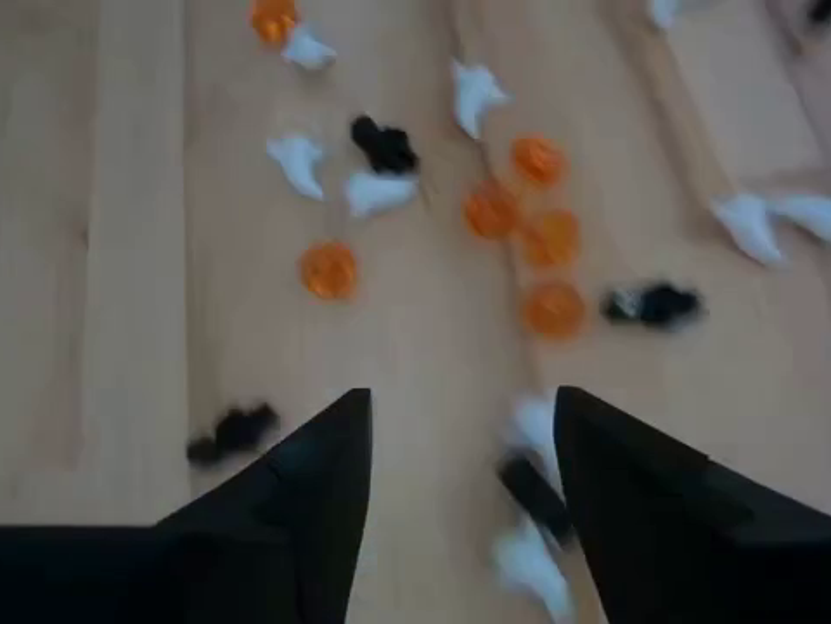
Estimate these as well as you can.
Query: Based on the photo, is the orange pumpkin @ (329,276) too wide to grip with fingers that open to 4 centimeters?
1: Yes
2: No
Result: 2: No
Query: Direction in the image for moving the orange pumpkin @ (329,276) to the white ghost @ (291,149)? Choose up or down.
1: up
2: down
Result: 1: up
